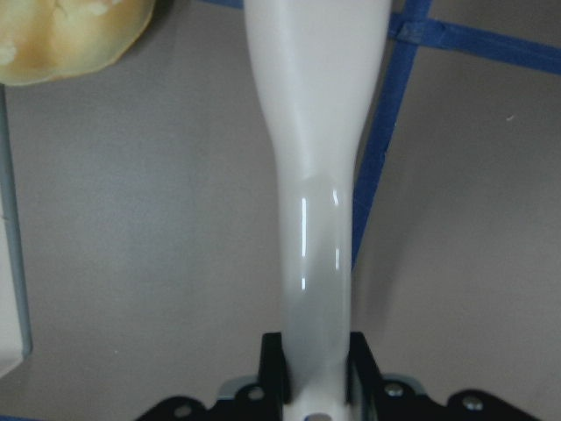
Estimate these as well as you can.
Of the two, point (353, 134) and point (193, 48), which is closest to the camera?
Point (353, 134)
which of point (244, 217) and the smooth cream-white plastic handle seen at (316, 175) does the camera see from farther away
Point (244, 217)
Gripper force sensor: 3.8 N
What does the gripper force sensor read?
3.8 N
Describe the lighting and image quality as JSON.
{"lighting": "dim", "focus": "slightly soft", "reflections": "bright highlights on the white object"}
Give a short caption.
Gripper holding a smooth white object
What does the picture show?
A smooth white object, narrow at the bottom and wider at the top, is held by a black gripper above a grey surface marked with blue tape, with a golden-brown, bread-like item at the top left.
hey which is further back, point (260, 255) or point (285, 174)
Point (260, 255)
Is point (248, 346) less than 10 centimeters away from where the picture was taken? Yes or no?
No
